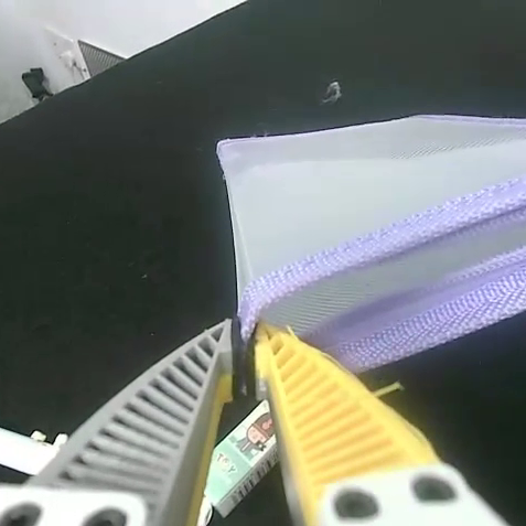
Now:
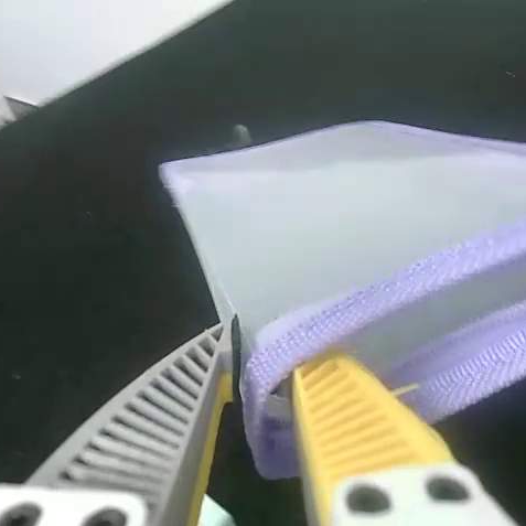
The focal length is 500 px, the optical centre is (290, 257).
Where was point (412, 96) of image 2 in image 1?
[507, 61]
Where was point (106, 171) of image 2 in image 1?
[214, 111]
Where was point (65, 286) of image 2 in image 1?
[183, 209]
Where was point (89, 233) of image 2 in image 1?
[202, 165]
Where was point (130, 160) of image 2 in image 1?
[236, 103]
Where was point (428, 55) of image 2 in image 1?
[525, 21]
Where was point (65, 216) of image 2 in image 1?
[180, 149]
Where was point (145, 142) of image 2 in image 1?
[249, 88]
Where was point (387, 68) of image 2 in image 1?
[483, 32]
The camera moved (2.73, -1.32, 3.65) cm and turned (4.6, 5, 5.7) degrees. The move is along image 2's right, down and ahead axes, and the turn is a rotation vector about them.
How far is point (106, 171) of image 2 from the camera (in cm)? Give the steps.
In image 1: (214, 111)
Lens distortion: small
Without the rotation = (214, 111) rotated by (-4.6, -5, -5.7) degrees = (158, 162)
Disparity in x = 158 − 106 = 52 px
Pixels from centre = 158 − 290 = -132 px
Depth = (focal length × move right − pixels from centre × move ahead) ÷ disparity = (500 × 2.73 − (-132) × 3.65) ÷ 52 = (1365 − (-481.8)) ÷ 52 = 1846.8 ÷ 52 = 35.5 cm
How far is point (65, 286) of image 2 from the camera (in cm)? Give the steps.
In image 1: (183, 209)
Lens distortion: small
Without the rotation = (183, 209) rotated by (-4.6, -5, -5.7) degrees = (135, 262)
Disparity in x = 135 − 65 = 70 px
Pixels from centre = 135 − 290 = -155 px
Depth = (focal length × move right − pixels from centre × move ahead) ÷ disparity = (500 × 2.73 − (-155) × 3.65) ÷ 70 = (1365 − (-565.75)) ÷ 70 = 1930.75 ÷ 70 = 27.6 cm
